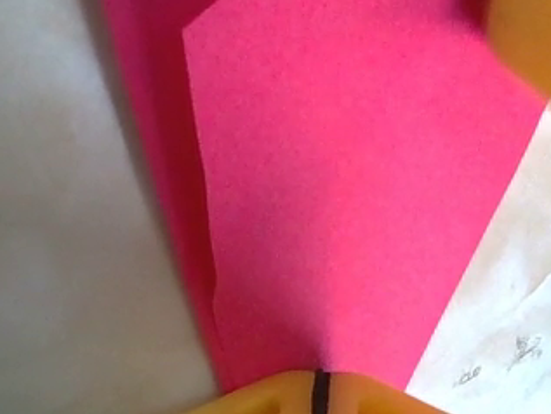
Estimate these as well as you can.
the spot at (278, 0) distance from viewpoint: 0.068 m
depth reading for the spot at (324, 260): 0.086 m
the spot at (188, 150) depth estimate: 0.069 m
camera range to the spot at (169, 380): 0.081 m
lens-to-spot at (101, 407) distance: 0.077 m
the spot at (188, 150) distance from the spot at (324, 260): 0.025 m
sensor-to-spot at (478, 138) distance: 0.094 m
